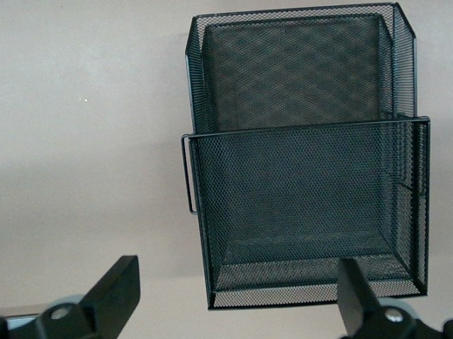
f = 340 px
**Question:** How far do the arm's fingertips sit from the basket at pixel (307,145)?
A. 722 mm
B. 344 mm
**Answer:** B.

